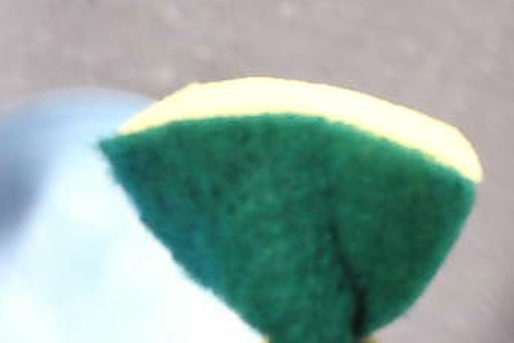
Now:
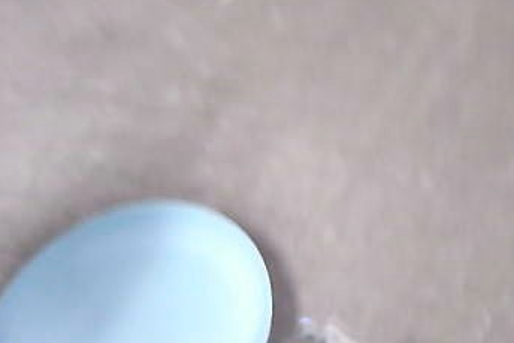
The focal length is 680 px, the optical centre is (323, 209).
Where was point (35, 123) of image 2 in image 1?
[2, 89]
